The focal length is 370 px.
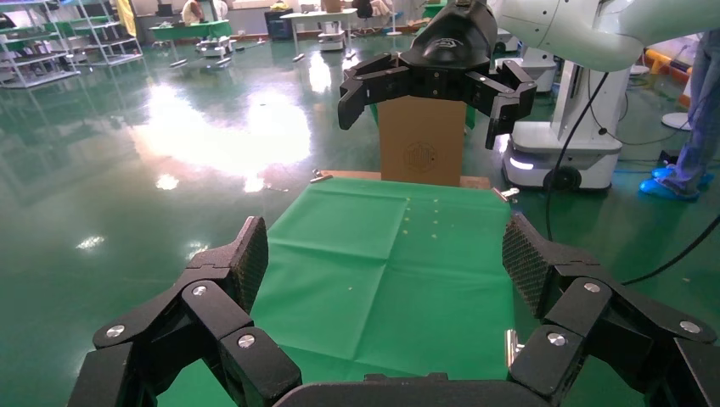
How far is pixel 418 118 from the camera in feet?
5.559

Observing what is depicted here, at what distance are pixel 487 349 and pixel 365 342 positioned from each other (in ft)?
0.707

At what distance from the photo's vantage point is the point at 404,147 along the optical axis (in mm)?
1782

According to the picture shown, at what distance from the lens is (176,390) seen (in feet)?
1.887

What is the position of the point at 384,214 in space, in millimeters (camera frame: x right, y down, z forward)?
(62, 16, 990)

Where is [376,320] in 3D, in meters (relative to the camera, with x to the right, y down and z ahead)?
(0.030, 0.214, 0.698)

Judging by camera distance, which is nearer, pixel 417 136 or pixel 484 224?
pixel 484 224

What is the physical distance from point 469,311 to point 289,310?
34.7 cm

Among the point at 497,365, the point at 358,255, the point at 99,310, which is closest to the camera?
the point at 497,365

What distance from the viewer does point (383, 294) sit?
2.476 feet

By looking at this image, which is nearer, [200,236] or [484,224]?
[484,224]

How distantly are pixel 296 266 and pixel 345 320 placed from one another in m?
0.186

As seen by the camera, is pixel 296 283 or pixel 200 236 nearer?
pixel 296 283

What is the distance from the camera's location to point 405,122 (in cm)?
171.3

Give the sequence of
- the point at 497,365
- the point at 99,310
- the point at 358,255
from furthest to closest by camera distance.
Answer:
the point at 99,310, the point at 358,255, the point at 497,365

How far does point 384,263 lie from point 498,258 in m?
0.263

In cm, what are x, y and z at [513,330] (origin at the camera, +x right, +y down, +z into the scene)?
(27.9, 22.5, 67.4)

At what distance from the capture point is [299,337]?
2.186 feet

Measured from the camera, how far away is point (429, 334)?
67.5 cm

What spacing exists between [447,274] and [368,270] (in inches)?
6.83

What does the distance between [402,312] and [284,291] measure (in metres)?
0.245

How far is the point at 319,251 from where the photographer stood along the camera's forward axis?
2.830ft

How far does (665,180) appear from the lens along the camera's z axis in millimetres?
2118
